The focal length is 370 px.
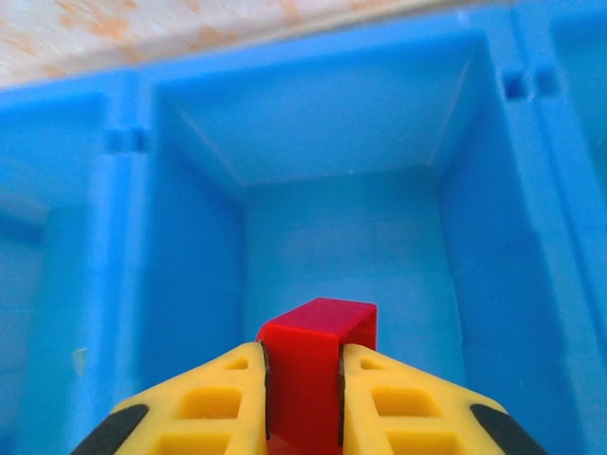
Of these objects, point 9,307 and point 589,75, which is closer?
point 589,75

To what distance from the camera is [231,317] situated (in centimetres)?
21.0

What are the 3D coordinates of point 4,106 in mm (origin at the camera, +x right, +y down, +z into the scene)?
(-133, -52, 162)

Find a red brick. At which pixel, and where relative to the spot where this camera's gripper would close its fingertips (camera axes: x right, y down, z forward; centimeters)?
(318, 332), offset (0.2, -1.1, -1.0)

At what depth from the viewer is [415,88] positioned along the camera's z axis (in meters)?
0.161

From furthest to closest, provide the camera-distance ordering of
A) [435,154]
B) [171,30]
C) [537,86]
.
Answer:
[171,30] → [435,154] → [537,86]

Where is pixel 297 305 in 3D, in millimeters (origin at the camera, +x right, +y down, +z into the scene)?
(-6, 50, 227)

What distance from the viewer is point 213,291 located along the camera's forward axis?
0.190m

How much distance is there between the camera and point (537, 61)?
0.129 metres

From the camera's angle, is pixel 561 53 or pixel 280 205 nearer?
pixel 561 53

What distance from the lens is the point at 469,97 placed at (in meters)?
0.157

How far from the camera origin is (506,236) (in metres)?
0.137

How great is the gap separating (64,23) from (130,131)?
212 millimetres

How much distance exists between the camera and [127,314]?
0.126m

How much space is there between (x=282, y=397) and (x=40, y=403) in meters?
0.237

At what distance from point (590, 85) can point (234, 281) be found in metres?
0.204

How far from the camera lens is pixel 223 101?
16.4cm
